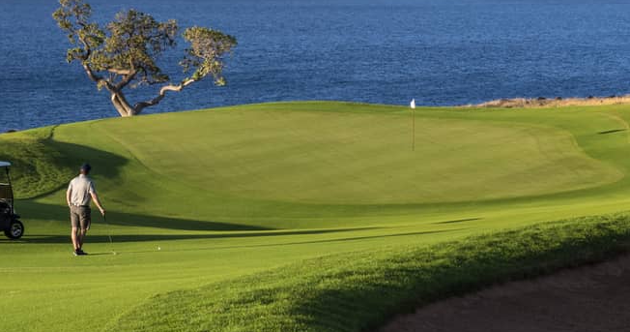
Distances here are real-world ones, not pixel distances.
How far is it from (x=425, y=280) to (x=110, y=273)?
5448 mm

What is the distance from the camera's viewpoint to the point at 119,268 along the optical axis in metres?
18.3

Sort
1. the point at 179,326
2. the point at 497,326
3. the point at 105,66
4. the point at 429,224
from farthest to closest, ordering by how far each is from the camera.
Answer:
the point at 105,66 → the point at 429,224 → the point at 497,326 → the point at 179,326

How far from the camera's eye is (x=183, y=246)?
72.5 ft

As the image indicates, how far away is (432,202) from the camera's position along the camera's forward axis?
98.6 ft

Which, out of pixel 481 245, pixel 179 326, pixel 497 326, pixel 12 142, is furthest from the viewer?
pixel 12 142

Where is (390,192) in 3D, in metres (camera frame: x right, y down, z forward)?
(2.02, 0.69, 31.38)

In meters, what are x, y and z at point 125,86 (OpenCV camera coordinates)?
(-11.03, -4.59, 66.26)

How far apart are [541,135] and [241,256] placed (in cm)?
2193

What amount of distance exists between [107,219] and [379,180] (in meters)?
8.71

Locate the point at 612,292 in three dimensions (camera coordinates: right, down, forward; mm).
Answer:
(3951, 1679, 15892)

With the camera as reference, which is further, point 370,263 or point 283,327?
point 370,263

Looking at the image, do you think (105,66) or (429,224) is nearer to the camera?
(429,224)

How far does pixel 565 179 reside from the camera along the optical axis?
3267 centimetres

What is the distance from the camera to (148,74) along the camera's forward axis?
2558 inches

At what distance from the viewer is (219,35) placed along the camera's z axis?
65085 mm

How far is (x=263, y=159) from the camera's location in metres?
35.1

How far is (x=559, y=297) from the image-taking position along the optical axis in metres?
15.3

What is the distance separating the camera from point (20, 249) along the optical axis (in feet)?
72.7

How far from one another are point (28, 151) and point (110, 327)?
23178 millimetres

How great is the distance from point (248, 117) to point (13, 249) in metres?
21.1

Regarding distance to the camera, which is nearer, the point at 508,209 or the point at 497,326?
the point at 497,326

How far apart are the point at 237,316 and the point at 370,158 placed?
23838 mm
